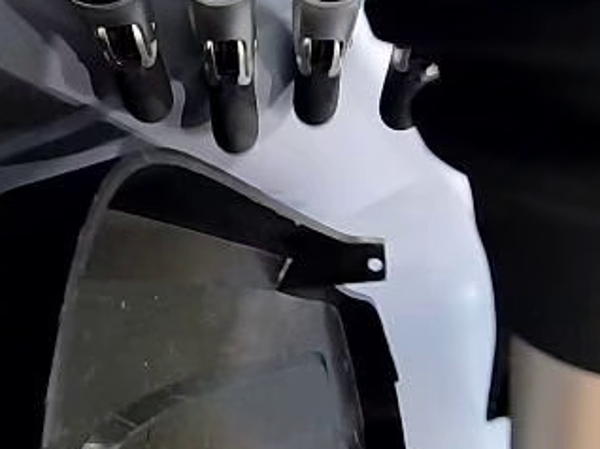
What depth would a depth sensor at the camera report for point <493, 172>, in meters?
0.063 metres.
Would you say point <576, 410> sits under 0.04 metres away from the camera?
No.
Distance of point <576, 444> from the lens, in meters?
0.077 metres.
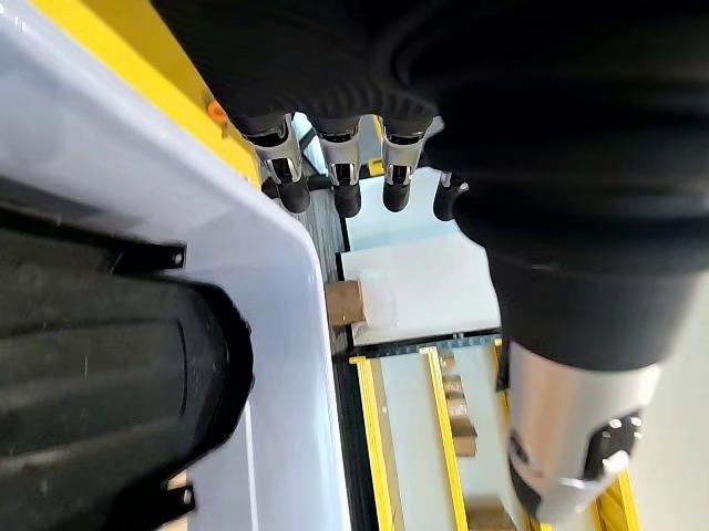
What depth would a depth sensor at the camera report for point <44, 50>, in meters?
0.097 metres.
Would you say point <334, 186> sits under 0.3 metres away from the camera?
Yes.
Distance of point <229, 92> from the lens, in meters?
0.082 metres.
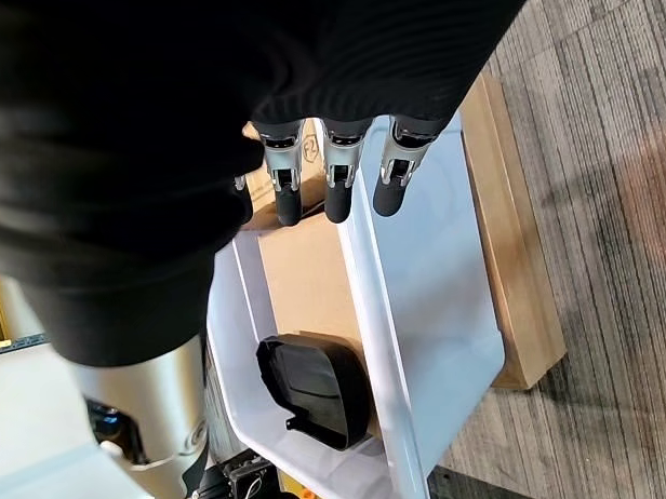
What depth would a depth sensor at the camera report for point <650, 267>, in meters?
0.517 metres.
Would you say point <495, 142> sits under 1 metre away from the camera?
Yes.
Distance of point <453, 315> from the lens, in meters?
0.377 metres.
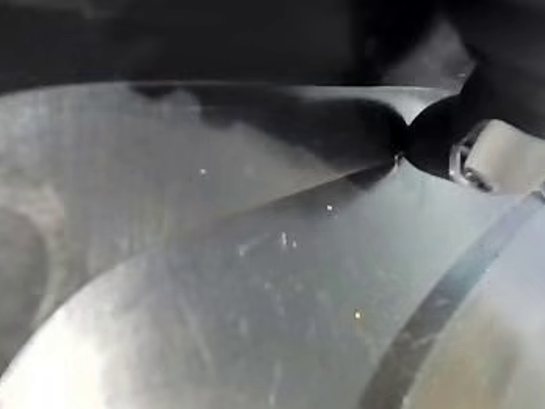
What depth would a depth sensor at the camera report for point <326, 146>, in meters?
0.108 metres.
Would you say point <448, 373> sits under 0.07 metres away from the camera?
No.
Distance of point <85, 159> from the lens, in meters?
0.084 metres.
